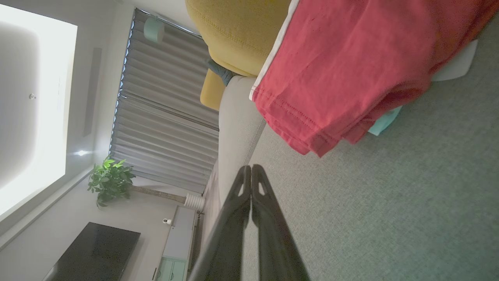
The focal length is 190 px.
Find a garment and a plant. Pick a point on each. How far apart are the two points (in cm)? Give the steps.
Garment: at (350, 66), depth ~ 13.5 cm
Plant: at (111, 179), depth ~ 314.2 cm
Gap across the image ~ 241.5 cm
Depth gap = 314.2 - 13.5 = 300.7 cm
Total distance = sqrt(gap across the image**2 + depth gap**2) = sqrt(241.5**2 + 300.7**2) = 385.7 cm
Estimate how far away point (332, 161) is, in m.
0.192
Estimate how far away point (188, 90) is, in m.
3.611
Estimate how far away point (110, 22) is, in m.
2.955
